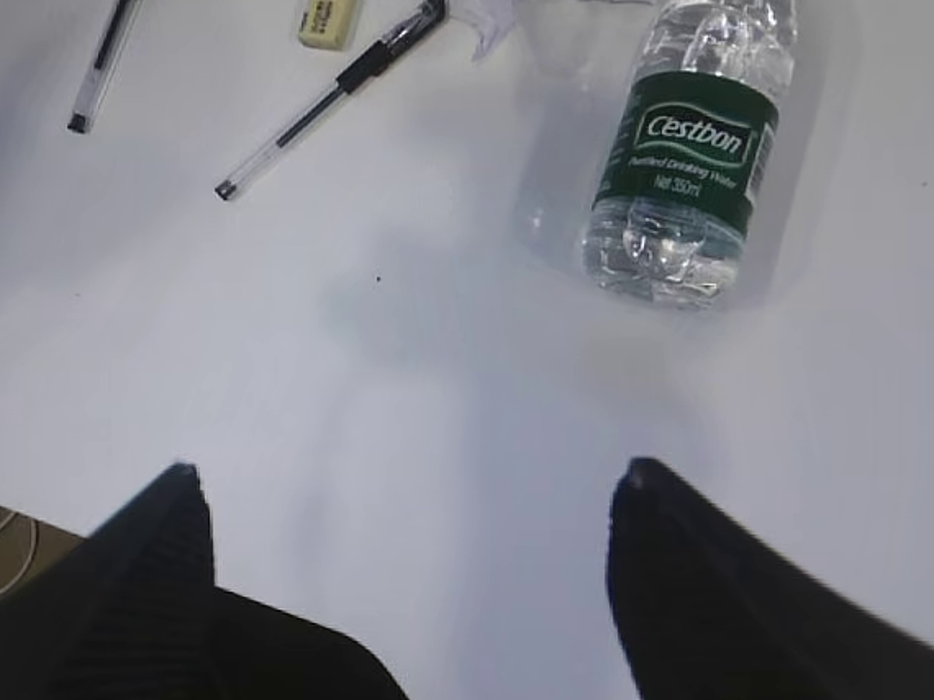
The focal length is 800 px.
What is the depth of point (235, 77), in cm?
42.7
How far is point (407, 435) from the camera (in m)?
0.37
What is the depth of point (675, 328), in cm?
34.9
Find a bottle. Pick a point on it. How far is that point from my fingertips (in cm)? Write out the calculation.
Where the fingertips would meet: pixel (404, 483), depth ~ 12.1 cm
Bottle: pixel (689, 133), depth ~ 30.7 cm
Ahead = object depth - fingertip depth = 30.7 - 12.1 = 18.6 cm
Right of the fingertips ~ 10.6 cm
Down from the fingertips ~ -9.4 cm
Total distance = sqrt(ahead**2 + right**2 + down**2) = sqrt(18.6**2 + 10.6**2 + (-9.4)**2) = 23.4 cm
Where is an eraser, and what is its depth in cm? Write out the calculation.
Pixel: (326, 12)
Edges: (303, 8), (355, 21)
Span in pixels = sqrt((355 - 303)**2 + (21 - 8)**2) = 54 px
True span ~ 2.7 cm
Distance from the camera = focal length * true span / span in pixels = 800 * 2.7 / 54 = 40.0 cm
